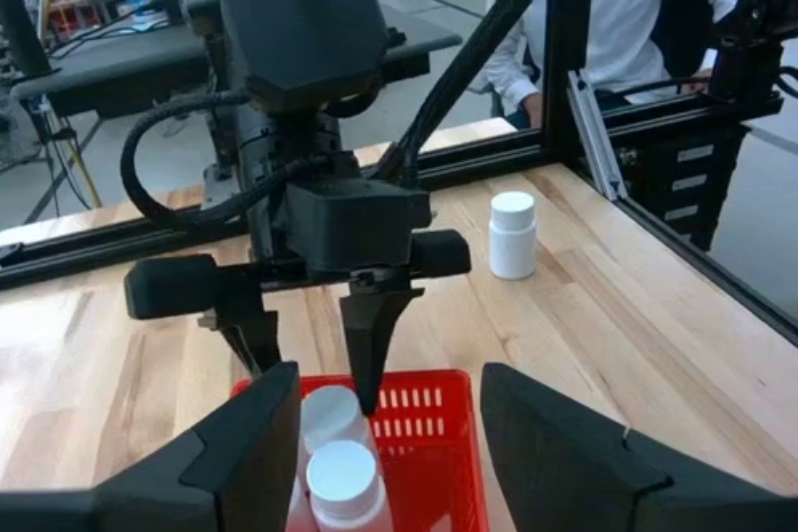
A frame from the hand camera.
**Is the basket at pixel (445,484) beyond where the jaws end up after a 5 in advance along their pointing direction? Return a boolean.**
True

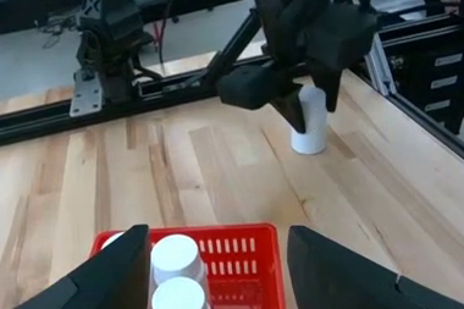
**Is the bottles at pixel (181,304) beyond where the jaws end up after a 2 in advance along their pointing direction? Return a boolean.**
True

